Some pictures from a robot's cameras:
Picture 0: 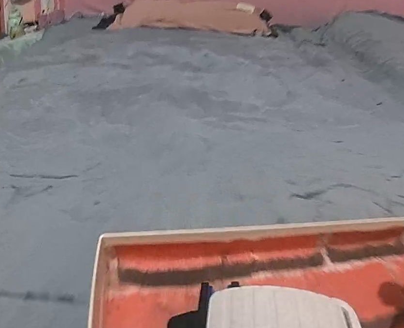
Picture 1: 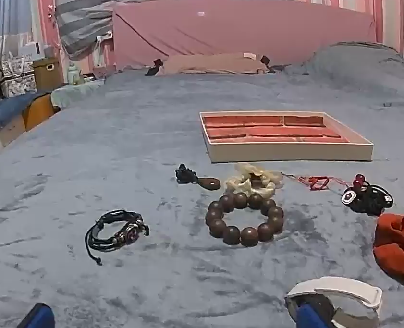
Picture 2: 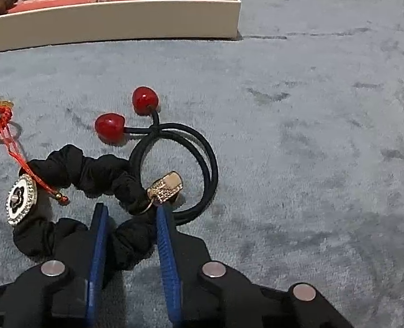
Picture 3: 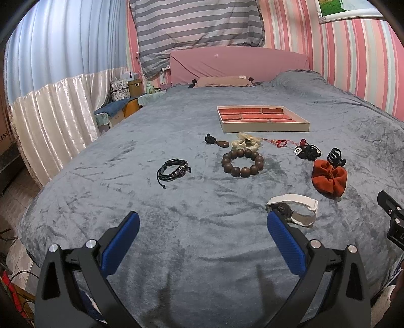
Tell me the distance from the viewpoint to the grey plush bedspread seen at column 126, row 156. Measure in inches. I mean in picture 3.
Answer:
approximately 16.2 inches
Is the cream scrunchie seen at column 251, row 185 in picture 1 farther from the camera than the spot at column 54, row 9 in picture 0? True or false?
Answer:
false
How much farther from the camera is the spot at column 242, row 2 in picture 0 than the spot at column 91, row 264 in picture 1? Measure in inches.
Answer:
43.4 inches
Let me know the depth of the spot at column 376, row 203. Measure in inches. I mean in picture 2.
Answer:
approximately 5.8 inches
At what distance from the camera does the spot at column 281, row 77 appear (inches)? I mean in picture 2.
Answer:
approximately 8.4 inches
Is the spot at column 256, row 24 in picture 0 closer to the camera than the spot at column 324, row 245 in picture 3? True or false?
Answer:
false
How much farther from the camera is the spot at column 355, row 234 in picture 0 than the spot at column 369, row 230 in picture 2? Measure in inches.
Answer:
5.3 inches
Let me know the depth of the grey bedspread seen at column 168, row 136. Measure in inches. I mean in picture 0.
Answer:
approximately 16.9 inches
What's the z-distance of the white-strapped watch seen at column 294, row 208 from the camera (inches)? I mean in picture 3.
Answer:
approximately 8.7 inches
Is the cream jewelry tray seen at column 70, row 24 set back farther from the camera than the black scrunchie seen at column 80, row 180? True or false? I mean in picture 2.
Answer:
true
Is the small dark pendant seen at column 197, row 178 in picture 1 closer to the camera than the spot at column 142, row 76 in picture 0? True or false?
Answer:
true
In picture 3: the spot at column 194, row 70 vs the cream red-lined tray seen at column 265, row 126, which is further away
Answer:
the spot at column 194, row 70
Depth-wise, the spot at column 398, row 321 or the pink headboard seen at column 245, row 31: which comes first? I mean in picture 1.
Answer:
the spot at column 398, row 321
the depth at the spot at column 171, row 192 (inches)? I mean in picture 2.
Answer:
approximately 5.0 inches
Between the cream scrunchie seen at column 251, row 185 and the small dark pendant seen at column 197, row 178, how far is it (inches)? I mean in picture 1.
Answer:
approximately 3.7 inches
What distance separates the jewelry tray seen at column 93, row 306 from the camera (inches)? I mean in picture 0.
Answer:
approximately 7.0 inches
